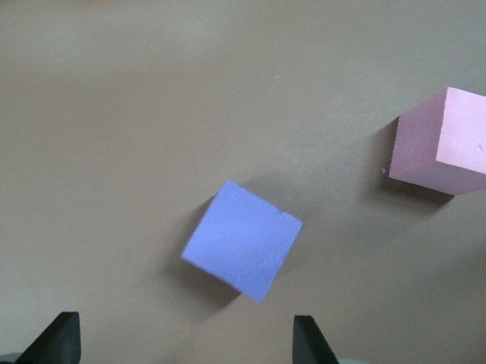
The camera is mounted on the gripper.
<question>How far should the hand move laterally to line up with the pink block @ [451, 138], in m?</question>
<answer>0.184 metres right</answer>
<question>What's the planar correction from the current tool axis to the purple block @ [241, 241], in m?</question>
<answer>0.030 metres right, 0.027 metres up</answer>
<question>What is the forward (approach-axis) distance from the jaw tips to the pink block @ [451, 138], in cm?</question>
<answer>10.3 centimetres</answer>
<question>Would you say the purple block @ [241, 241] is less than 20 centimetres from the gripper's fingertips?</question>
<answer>Yep</answer>
